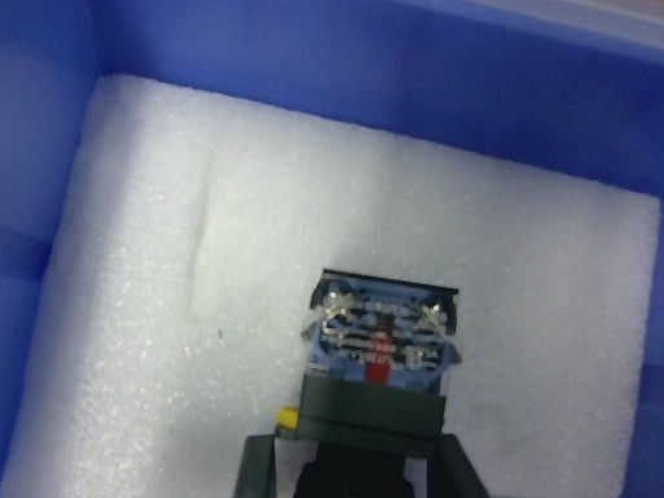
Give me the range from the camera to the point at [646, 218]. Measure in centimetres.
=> 18.5 centimetres
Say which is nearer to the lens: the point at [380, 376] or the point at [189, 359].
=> the point at [380, 376]
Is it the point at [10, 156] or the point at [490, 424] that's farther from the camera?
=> the point at [490, 424]
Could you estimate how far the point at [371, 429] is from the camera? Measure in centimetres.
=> 13.6 centimetres
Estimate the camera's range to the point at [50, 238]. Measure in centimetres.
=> 16.3 centimetres
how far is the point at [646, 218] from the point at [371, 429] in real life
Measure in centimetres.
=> 11.1 centimetres
